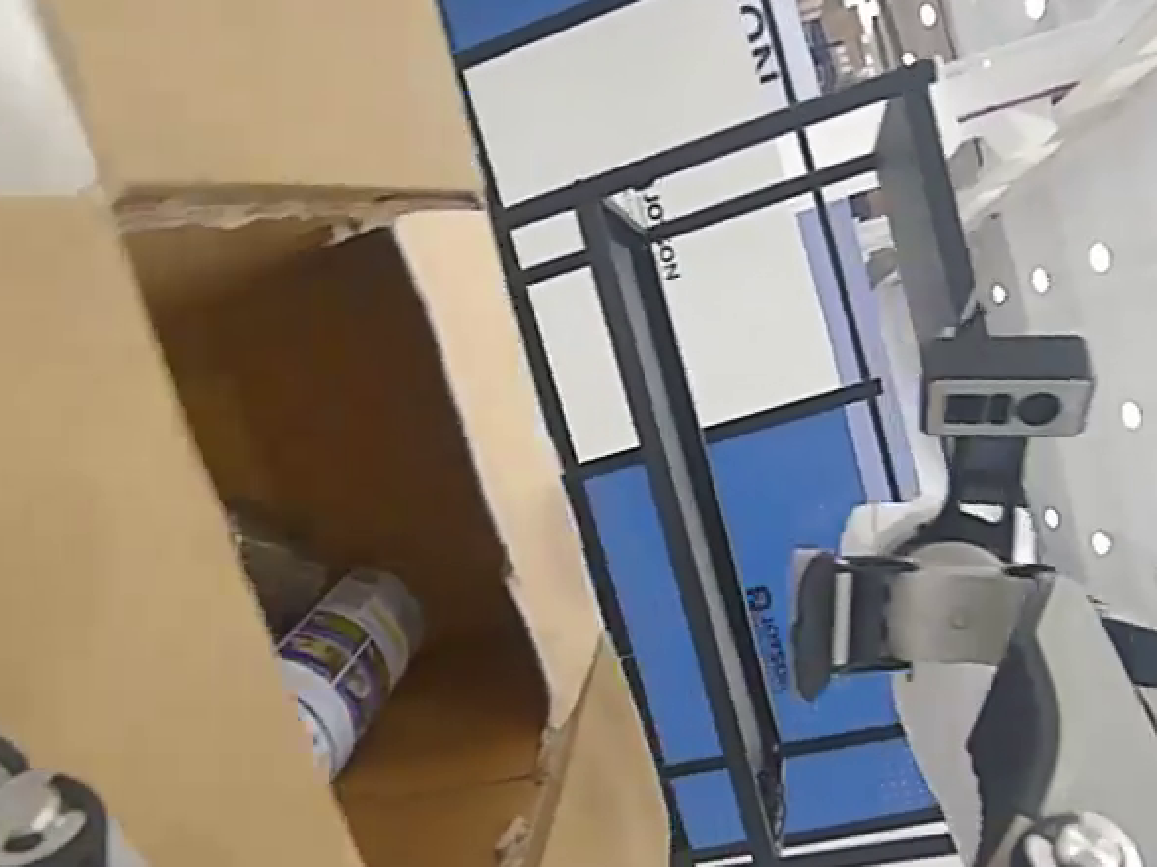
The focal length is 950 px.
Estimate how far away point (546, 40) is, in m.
3.028
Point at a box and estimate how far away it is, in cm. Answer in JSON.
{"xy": [10, 469], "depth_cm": 15.8}
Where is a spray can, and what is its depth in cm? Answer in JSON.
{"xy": [343, 659], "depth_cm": 42.1}
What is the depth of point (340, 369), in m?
0.434
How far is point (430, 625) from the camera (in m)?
0.486
